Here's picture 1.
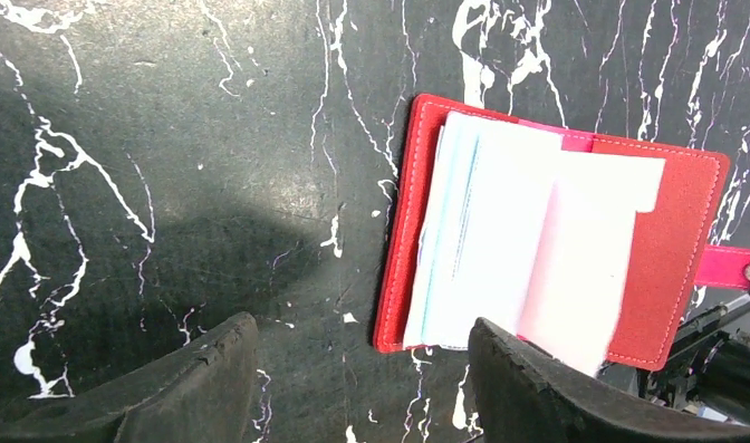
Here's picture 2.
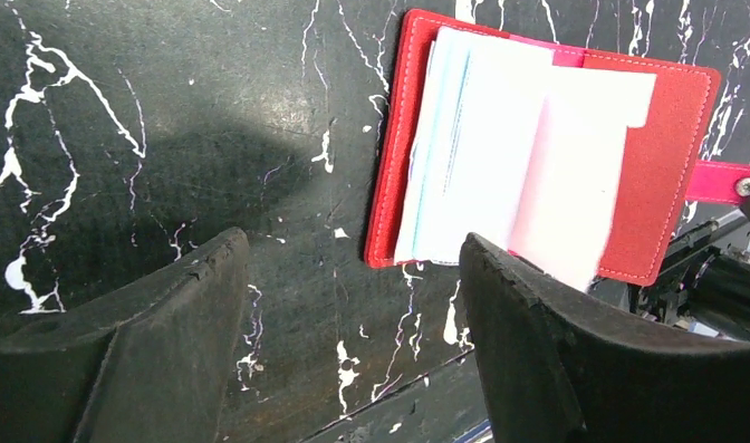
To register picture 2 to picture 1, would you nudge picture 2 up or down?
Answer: down
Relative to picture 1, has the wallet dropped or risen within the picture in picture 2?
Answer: risen
